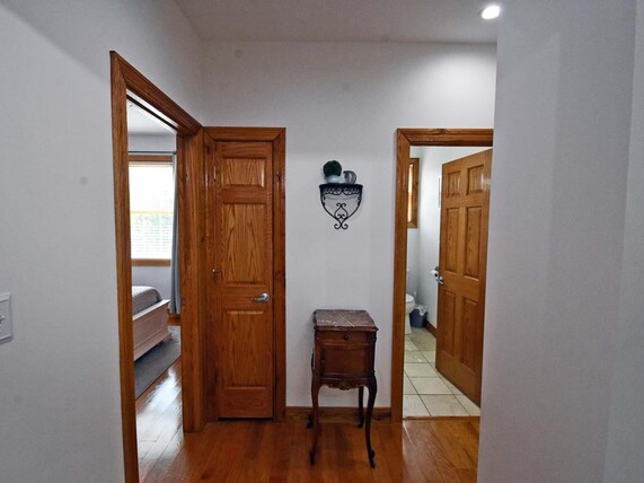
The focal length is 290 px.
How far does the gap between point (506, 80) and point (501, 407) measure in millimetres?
1208

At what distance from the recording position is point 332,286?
231 cm

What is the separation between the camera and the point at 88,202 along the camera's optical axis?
1.10 metres

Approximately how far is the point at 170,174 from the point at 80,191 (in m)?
3.90

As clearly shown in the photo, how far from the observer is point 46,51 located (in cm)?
92

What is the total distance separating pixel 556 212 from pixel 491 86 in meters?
1.89

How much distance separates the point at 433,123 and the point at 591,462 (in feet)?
6.95

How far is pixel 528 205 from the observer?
0.95 metres

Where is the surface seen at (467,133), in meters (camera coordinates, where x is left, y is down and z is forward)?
(-1.11, -0.82, 2.23)

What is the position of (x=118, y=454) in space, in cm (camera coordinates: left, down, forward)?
(87, 92, 128)

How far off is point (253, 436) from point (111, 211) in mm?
1844

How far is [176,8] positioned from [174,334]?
3739mm

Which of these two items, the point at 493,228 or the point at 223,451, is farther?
the point at 223,451

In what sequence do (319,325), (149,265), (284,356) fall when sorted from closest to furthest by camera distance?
1. (319,325)
2. (284,356)
3. (149,265)

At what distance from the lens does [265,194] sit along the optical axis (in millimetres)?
2257

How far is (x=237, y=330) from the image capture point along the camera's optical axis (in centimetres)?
229

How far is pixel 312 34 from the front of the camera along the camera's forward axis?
212 centimetres

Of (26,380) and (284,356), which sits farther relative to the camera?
(284,356)

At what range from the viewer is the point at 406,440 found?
2.11 meters

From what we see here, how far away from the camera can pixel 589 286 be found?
2.35 ft

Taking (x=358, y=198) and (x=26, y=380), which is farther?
(x=358, y=198)

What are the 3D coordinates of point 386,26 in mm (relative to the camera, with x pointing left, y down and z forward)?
(-445, -1477, 2013)

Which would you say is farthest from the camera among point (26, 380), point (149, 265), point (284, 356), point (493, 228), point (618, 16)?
point (149, 265)
